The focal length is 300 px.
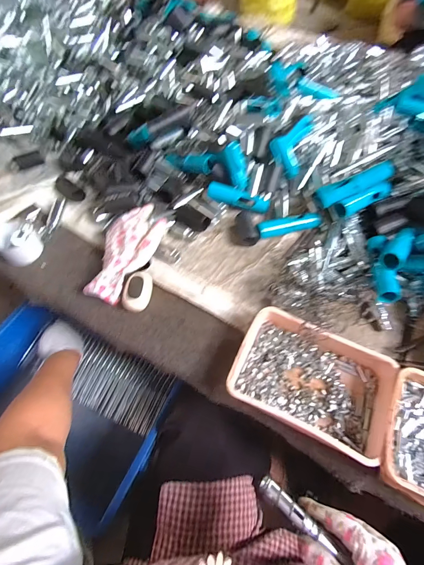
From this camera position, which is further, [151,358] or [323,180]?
[323,180]

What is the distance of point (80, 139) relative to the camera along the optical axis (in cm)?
66.7

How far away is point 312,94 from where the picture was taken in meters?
0.753

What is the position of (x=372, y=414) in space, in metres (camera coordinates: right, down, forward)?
(0.215, 0.177, 0.399)

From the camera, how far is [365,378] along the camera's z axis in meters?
0.426

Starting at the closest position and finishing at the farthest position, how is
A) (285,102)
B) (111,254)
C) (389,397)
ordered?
(389,397) → (111,254) → (285,102)

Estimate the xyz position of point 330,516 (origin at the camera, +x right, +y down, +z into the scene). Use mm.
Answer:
(125, 246, 313)

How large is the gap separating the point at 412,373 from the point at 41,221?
0.665 m

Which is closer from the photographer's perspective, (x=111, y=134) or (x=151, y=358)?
(x=151, y=358)

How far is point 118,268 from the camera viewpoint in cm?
48.8

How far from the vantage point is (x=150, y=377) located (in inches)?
26.30

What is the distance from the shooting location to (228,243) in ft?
1.860

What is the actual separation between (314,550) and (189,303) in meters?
0.337

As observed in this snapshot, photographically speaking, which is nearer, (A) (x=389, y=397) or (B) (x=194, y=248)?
(A) (x=389, y=397)

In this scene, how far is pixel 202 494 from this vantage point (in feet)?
1.514

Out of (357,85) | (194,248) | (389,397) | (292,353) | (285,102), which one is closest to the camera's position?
(389,397)

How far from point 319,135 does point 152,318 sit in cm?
54.6

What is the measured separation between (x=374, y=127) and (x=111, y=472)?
87.4 centimetres

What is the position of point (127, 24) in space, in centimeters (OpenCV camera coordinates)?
(-25.5, -78.2, 90.2)

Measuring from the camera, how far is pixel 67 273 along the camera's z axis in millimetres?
530

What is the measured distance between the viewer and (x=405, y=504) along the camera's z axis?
0.358 m

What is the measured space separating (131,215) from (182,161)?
0.546 ft

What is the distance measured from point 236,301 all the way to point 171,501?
325mm
